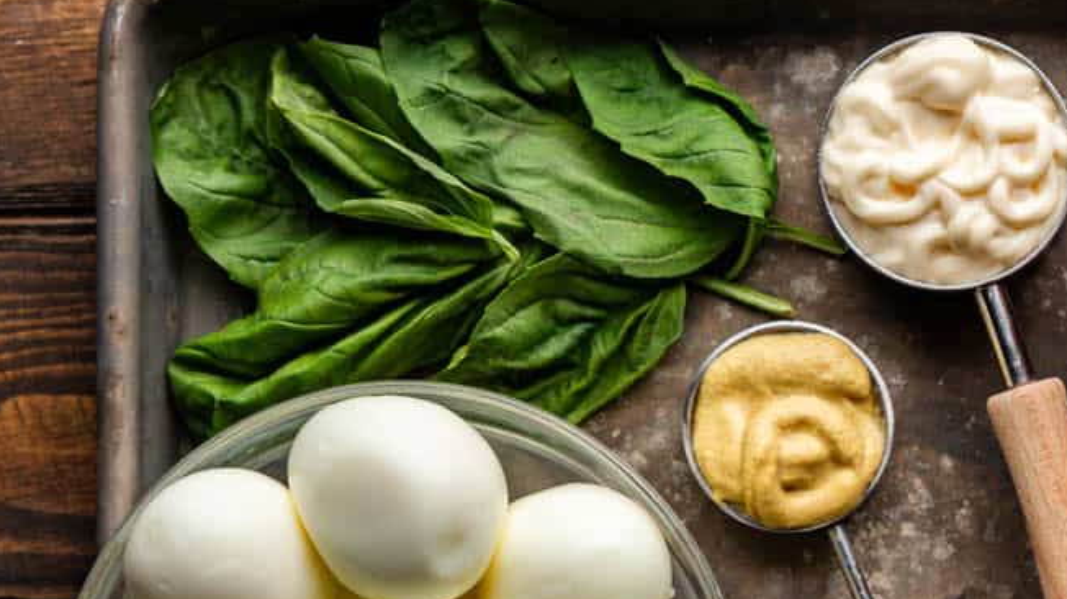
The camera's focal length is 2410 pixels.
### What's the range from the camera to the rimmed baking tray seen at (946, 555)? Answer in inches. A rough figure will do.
About 20 in.

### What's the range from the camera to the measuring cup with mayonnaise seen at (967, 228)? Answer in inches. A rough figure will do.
About 20 in.

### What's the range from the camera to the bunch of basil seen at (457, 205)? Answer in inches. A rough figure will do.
About 20 in.

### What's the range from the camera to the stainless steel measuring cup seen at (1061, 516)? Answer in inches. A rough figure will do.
About 20 in.

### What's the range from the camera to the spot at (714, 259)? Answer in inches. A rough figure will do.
About 20 in.

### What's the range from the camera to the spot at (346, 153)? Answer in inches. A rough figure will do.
About 20 in.

